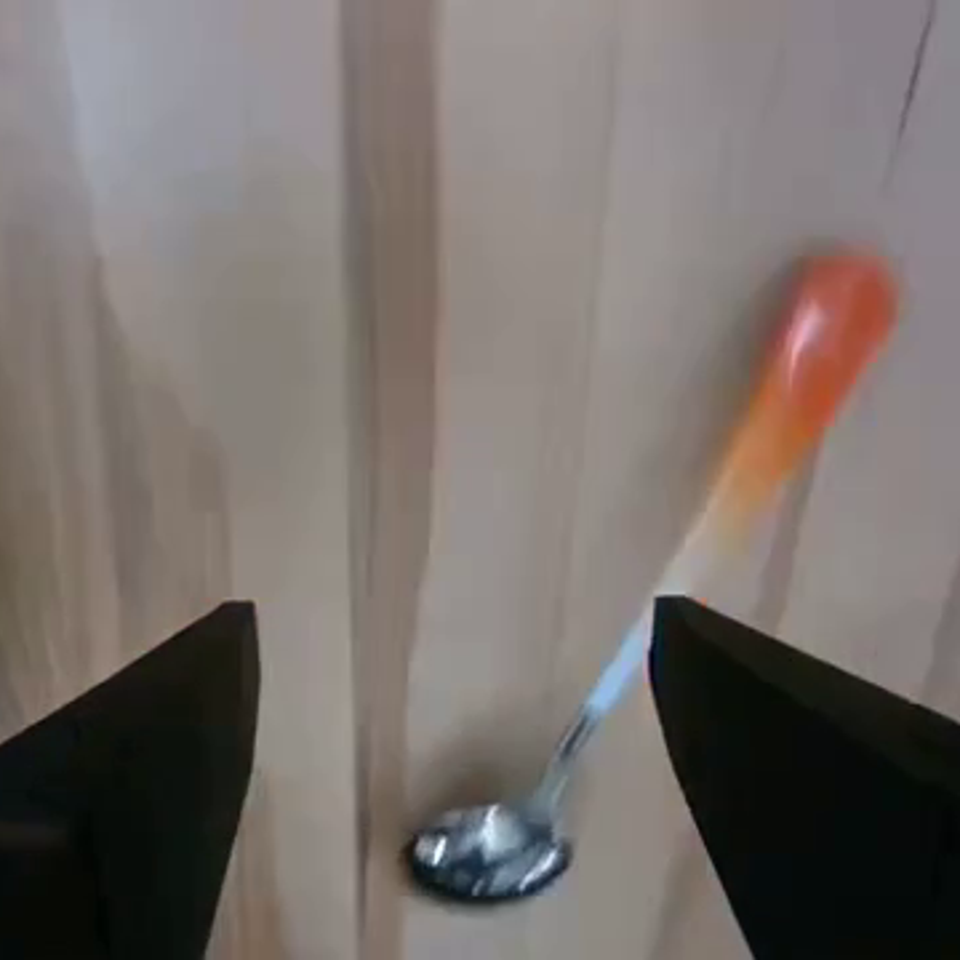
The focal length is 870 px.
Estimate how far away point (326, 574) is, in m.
0.182
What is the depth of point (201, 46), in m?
0.142
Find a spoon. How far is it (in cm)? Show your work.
Pixel: (492, 852)
Endpoints: (457, 899), (888, 273)
Apparent size = √((888 - 457)² + (899 - 273)²) = 760 px
Real size ≈ 17.1 cm
Distance = focal length · real size / apparent size = 870 · 17.1 / 760 = 19.6 cm
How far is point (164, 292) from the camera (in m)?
0.159
